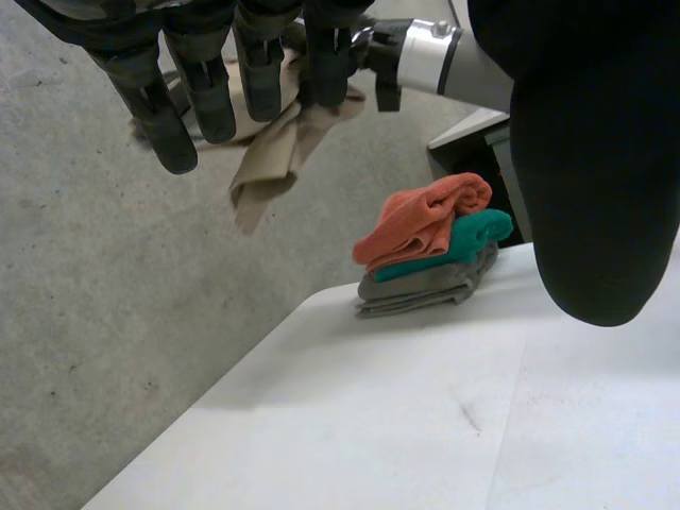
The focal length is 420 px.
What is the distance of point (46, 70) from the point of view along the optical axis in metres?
0.644

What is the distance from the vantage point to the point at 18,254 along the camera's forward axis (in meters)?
0.568

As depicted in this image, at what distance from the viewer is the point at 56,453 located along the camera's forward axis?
0.558 m

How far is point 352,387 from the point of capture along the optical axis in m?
0.537

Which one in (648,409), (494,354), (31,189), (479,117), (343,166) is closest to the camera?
(648,409)

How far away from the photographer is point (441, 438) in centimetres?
38.8

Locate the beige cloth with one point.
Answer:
(271, 159)

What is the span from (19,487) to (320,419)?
1.285 ft

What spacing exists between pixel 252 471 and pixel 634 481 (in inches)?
14.22

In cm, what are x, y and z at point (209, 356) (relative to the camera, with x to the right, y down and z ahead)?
(-24.1, 18.0, 76.6)

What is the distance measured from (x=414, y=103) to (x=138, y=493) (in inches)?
64.72

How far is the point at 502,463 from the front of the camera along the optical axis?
0.335 m

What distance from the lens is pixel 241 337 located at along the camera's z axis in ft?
2.727

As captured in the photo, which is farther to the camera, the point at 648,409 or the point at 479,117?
the point at 479,117

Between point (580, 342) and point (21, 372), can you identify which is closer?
point (580, 342)

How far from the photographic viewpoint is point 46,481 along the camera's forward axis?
0.543 metres

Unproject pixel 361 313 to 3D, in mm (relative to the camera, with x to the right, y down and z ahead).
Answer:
(36, 96, 723)

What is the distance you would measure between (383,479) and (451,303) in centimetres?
31.5
